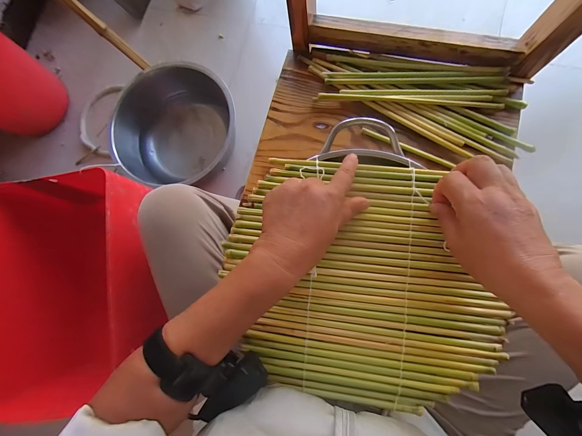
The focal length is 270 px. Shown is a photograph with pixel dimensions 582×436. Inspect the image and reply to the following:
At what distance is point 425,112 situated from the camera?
39.1 cm

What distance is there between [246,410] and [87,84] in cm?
134.1

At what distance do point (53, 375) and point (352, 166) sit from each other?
0.598 metres

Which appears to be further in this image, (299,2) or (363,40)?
(363,40)

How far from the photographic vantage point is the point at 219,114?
862 millimetres

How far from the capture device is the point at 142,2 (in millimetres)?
1087

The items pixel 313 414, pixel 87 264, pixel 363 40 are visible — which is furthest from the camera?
pixel 87 264

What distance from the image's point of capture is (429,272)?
11.34 inches

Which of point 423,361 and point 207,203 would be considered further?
point 207,203

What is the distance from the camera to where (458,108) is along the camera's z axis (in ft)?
1.264

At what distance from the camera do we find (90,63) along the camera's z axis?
3.543 ft

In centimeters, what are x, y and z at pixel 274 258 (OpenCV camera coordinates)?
(-1.5, 3.6, 23.7)

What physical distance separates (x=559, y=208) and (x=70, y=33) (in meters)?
1.850

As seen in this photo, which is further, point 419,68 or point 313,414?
point 419,68

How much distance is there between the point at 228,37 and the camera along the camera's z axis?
95.7 centimetres

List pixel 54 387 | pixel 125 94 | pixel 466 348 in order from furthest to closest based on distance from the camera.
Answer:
pixel 125 94, pixel 54 387, pixel 466 348

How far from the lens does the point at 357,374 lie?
0.931ft

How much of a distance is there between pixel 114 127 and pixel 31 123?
1.827ft

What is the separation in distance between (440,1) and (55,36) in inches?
58.05

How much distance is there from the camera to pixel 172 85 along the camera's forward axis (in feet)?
2.701

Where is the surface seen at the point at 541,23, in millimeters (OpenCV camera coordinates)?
(319, -248, 340)

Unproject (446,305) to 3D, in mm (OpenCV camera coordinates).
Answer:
(167, 94, 287)

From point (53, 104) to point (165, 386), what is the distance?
4.411 feet
